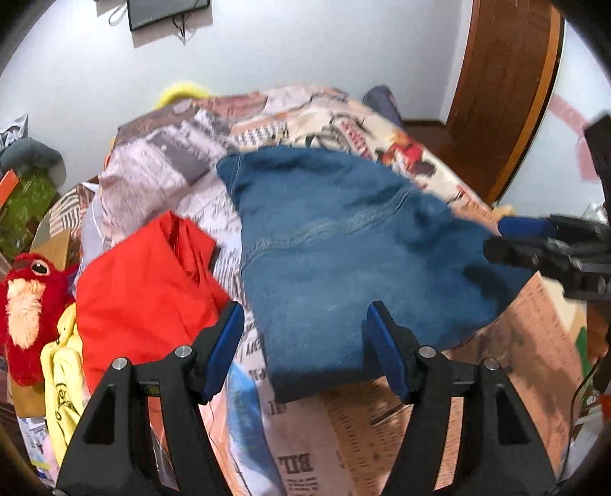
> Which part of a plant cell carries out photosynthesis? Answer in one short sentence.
Photosynthesis takes place in the chloroplasts.
> Measure the straight-line distance from the spot at (x=423, y=158) to the red garment seen at (x=149, y=290).
61.4 centimeters
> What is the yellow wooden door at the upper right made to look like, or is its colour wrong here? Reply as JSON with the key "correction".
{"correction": "The door is brown, not yellow."}
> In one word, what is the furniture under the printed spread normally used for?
Sleeping
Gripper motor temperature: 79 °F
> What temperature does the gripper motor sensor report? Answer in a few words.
79 °F
> Of the spot at (x=416, y=210) and the spot at (x=125, y=284), which is a longer way from the camera?
The spot at (x=125, y=284)
> Need depth of the printed bedspread seen at (x=367, y=431) from the camera.
14.6 centimeters
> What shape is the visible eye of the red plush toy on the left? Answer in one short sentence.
The toy's eye is round.
> What's the depth of the red garment seen at (x=149, y=290) in this frame?
24.6 centimeters
